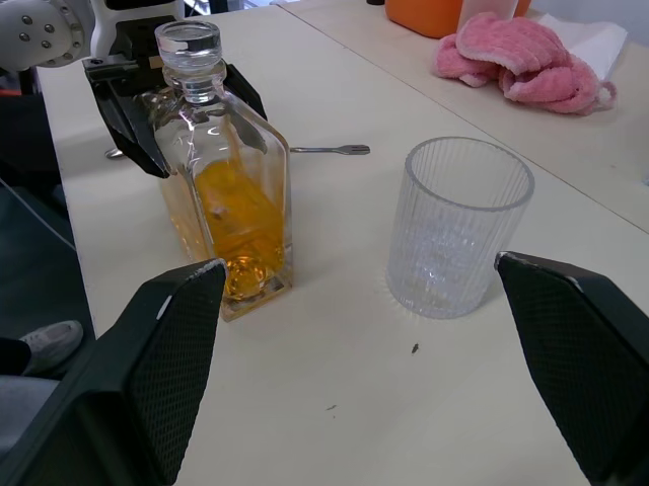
**Question:** depth of pixel (415, 87)
(1) 24 centimetres (2) 49 centimetres
**Answer:** (2)

**Question:** Which of pixel (167, 234) and pixel (203, 36) is at the greater distance from the camera?
(1) pixel (167, 234) (2) pixel (203, 36)
**Answer:** (1)

**Question:** Along the viewing direction, how far away is pixel (20, 65)?
(1) 13 centimetres (2) 27 centimetres (3) 57 centimetres (4) 118 centimetres
**Answer:** (2)

**Question:** Judging from the image, how far is pixel (322, 300) from pixel (415, 87)?
(1) 56 centimetres (2) 94 centimetres (3) 20 centimetres (4) 34 centimetres
**Answer:** (4)

**Question:** Check: pixel (322, 300) nearer than 10 centimetres to camera?
(1) Yes (2) No
**Answer:** (2)

